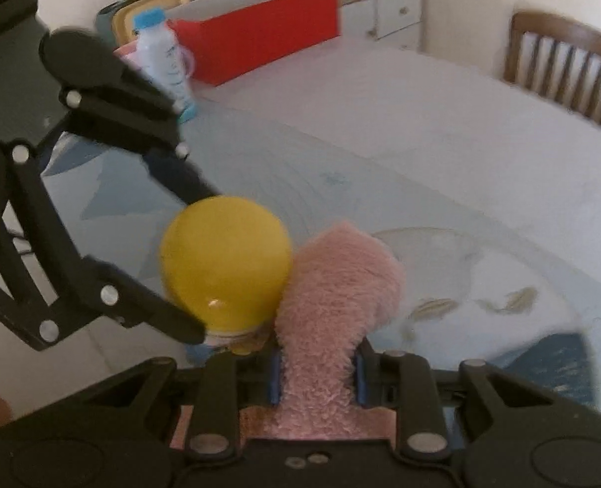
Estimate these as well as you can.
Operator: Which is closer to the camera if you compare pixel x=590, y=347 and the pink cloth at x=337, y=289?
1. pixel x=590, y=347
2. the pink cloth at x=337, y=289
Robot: 2. the pink cloth at x=337, y=289
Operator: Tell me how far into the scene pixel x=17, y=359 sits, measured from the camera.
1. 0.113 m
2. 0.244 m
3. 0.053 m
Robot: 2. 0.244 m
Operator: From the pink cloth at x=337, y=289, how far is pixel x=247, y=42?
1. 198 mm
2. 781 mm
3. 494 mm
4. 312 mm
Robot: 3. 494 mm
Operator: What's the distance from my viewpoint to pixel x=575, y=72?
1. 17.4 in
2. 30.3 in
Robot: 2. 30.3 in
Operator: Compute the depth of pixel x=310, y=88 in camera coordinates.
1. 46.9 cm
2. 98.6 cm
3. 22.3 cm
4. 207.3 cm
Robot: 1. 46.9 cm
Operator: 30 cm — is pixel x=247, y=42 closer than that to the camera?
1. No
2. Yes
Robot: 1. No
